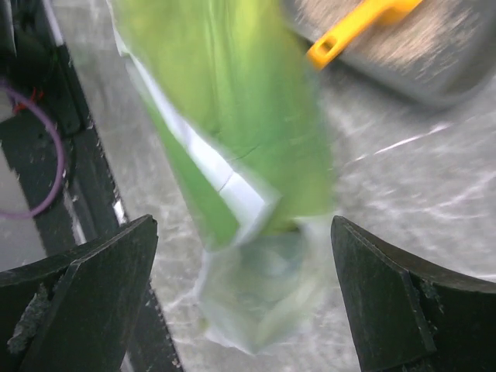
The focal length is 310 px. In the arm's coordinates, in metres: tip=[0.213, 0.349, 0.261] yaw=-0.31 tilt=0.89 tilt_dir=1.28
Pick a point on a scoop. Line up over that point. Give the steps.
Scoop: pixel (376, 15)
Going straight down, the gripper lands at: (257, 201)
Gap right in the picture ≈ 0.127 m
Gap up in the picture ≈ 0.197 m
Picture right, in the arm's axes = (cos(yaw), sin(yaw)) = (cos(-0.31), sin(-0.31)) = (0.952, -0.305)
Picture up, in the arm's axes = (-sin(yaw), cos(yaw)) = (0.305, 0.952)
Move = gap right × picture right + gap up × picture up = 0.127 × (0.952, -0.305) + 0.197 × (0.305, 0.952) = (0.181, 0.149) m
Target = tip + move = (0.213, 0.349) + (0.181, 0.149) = (0.394, 0.498) m
Length of the move = √(0.181² + 0.149²) = 0.234 m
Lined up before moving (within 0.02 m)? 0.234 ≥ 0.02, so no
